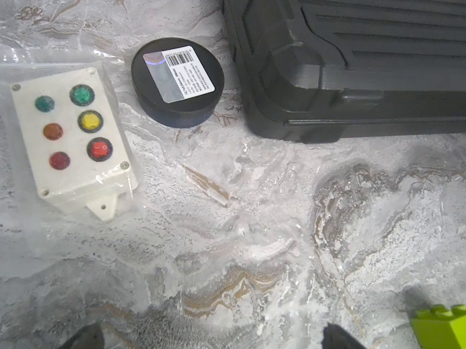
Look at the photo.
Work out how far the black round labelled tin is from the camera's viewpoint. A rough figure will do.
roughly 219 millimetres
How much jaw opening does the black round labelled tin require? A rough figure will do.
roughly 79 millimetres
